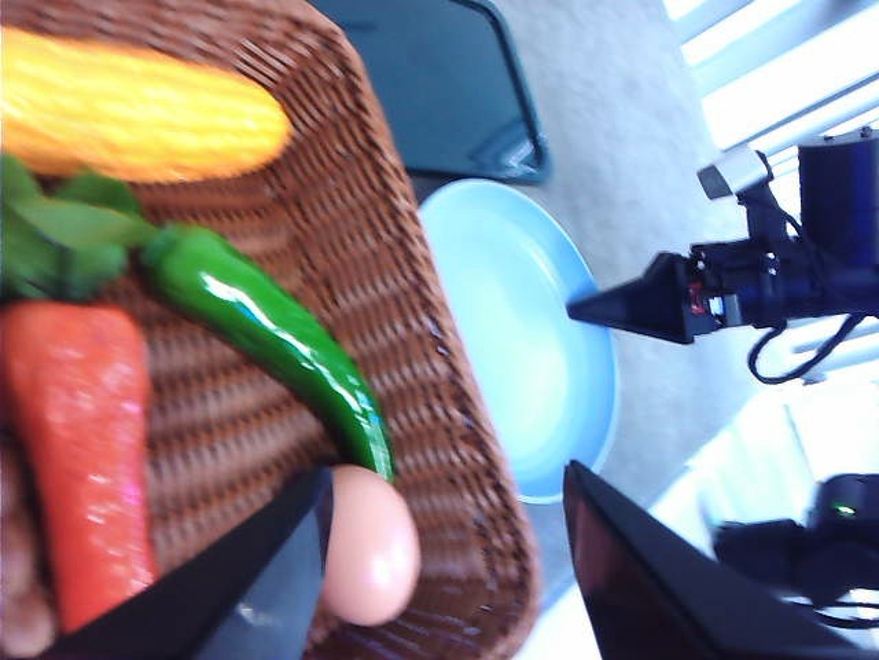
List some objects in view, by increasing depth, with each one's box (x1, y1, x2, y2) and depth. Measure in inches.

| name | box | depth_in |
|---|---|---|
| red carrot | [0, 301, 155, 631] | 7.2 |
| yellow corn cob | [0, 28, 290, 182] | 7.6 |
| green chili pepper | [140, 226, 394, 481] | 8.8 |
| pink egg | [323, 466, 420, 626] | 9.0 |
| brown wicker basket | [3, 0, 538, 659] | 11.5 |
| light blue plate | [420, 180, 617, 503] | 17.1 |

